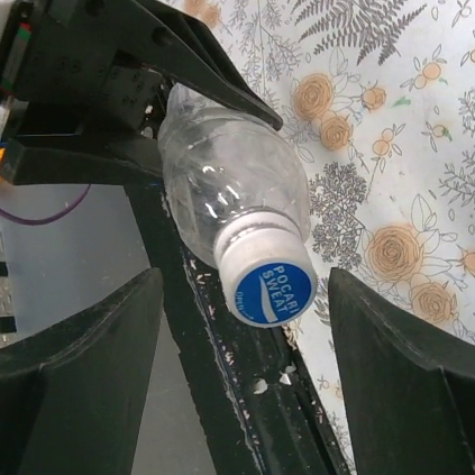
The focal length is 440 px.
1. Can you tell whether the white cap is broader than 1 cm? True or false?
True.
